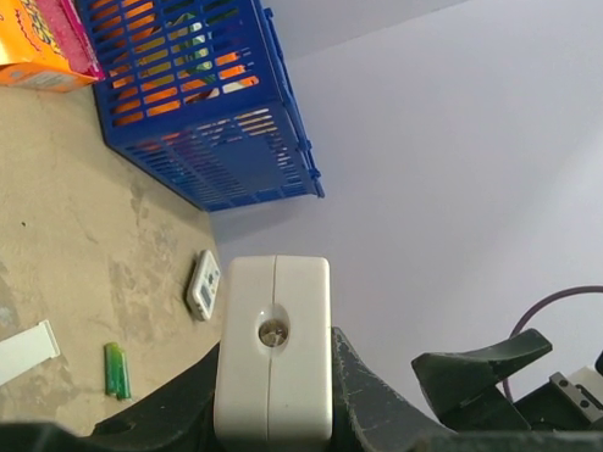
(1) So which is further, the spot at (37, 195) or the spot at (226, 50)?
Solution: the spot at (226, 50)
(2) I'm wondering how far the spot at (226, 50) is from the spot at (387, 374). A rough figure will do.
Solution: 56 centimeters
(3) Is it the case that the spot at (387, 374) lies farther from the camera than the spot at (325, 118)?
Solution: no
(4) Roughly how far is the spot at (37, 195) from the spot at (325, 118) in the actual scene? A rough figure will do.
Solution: 62 centimeters
